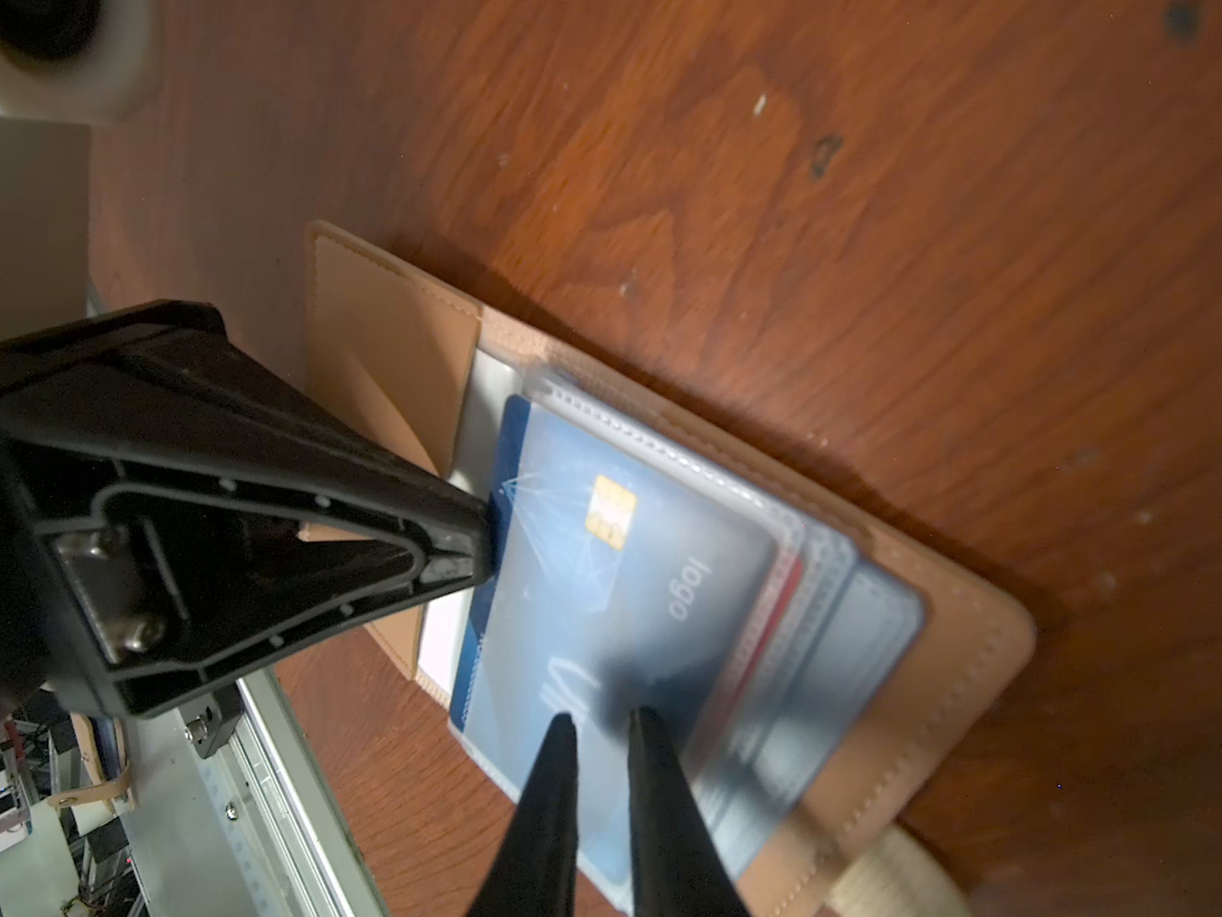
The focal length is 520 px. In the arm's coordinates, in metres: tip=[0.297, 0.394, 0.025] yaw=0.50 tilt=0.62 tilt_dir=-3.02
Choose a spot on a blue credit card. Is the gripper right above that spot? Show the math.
Blue credit card: pixel (598, 604)
Where the gripper would land: (635, 699)
Error right in the picture ≈ -0.010 m
Error up in the picture ≈ 0.017 m
Picture right, in the arm's axes = (cos(yaw), sin(yaw)) = (cos(0.50), sin(0.50)) = (0.878, 0.479)
Picture up, in the arm's axes = (-sin(yaw), cos(yaw)) = (-0.479, 0.878)
Move = error right × picture right + error up × picture up = -0.010 × (0.878, 0.479) + 0.017 × (-0.479, 0.878) = (-0.017, 0.010) m
Goal = tip + move = (0.297, 0.394) + (-0.017, 0.010) = (0.280, 0.404) m
Length of the move = √((-0.017)² + 0.010²) = 0.01972 m
Lined up (within 0.02 m)? 0.01972 < 0.02, so yes
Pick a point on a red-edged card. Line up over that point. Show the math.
Red-edged card: pixel (783, 604)
Where the gripper would land: (635, 699)
Error right in the picture ≈ 0.027 m
Error up in the picture ≈ 0.028 m
Picture right, in the arm's axes = (cos(yaw), sin(yaw)) = (cos(0.50), sin(0.50)) = (0.878, 0.479)
Picture up, in the arm's axes = (-sin(yaw), cos(yaw)) = (-0.479, 0.878)
Move = error right × picture right + error up × picture up = 0.027 × (0.878, 0.479) + 0.028 × (-0.479, 0.878) = (0.010, 0.038) m
Goal = tip + move = (0.297, 0.394) + (0.010, 0.038) = (0.307, 0.432) m
Length of the move = √(0.010² + 0.038²) = 0.039 m
Already lined up (within 0.02 m)? 0.039 ≥ 0.02, so no
